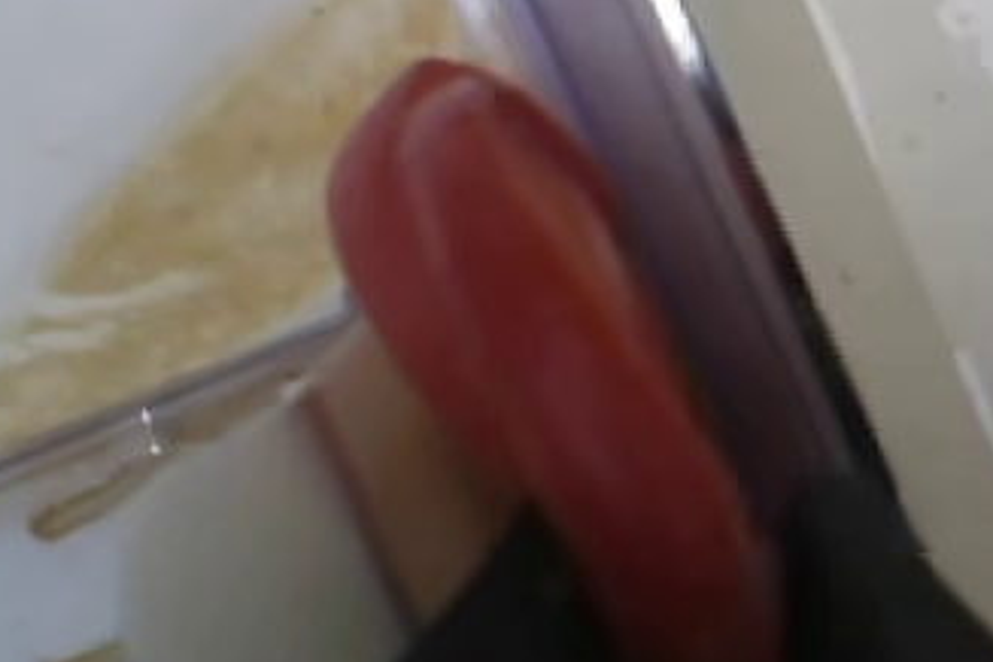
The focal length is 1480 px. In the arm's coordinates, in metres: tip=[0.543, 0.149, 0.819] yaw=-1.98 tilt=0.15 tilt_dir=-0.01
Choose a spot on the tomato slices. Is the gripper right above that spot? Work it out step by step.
Tomato slices: at (551, 466)
Where the gripper would land: (705, 583)
Error right in the picture ≈ -0.010 m
Error up in the picture ≈ 0.014 m
Picture right, in the arm's axes = (cos(yaw), sin(yaw)) = (cos(-1.98), sin(-1.98)) = (-0.398, -0.917)
Picture up, in the arm's axes = (-sin(yaw), cos(yaw)) = (0.917, -0.398)
Move = error right * picture right + error up * picture up = -0.010 * (-0.398, -0.917) + 0.014 * (0.917, -0.398) = (0.017, 0.004) m
New position = tip + move = (0.543, 0.149) + (0.017, 0.004) = (0.560, 0.153) m
Length of the move = sqrt(0.017^2 + 0.004^2) = 0.017 m
Lined up (within 0.02 m)? 0.017 < 0.02, so yes
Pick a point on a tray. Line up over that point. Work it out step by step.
Tray: at (721, 159)
Where the gripper would land: (705, 583)
Error right in the picture ≈ 0.000 m
Error up in the picture ≈ 0.028 m
Picture right, in the arm's axes = (cos(yaw), sin(yaw)) = (cos(-1.98), sin(-1.98)) = (-0.398, -0.917)
Picture up, in the arm's axes = (-sin(yaw), cos(yaw)) = (0.917, -0.398)
Move = error right * picture right + error up * picture up = 0.000 * (-0.398, -0.917) + 0.028 * (0.917, -0.398) = (0.026, -0.011) m
New position = tip + move = (0.543, 0.149) + (0.026, -0.011) = (0.569, 0.138) m
Length of the move = sqrt(0.026^2 + (-0.011)^2) = 0.028 m
Lined up already (within 0.02 m)? 0.028 >= 0.02, so no
